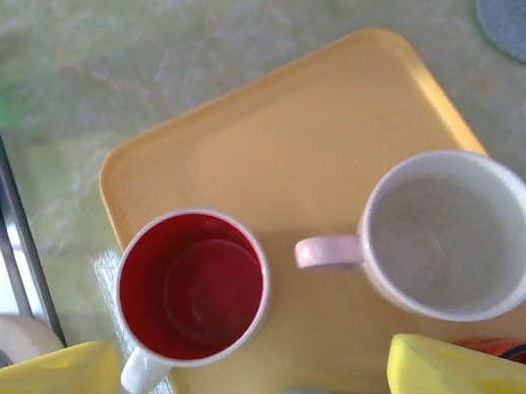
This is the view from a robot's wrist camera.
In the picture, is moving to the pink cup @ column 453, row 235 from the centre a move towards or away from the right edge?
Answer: Towards
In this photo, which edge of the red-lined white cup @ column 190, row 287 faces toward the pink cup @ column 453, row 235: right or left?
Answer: Right
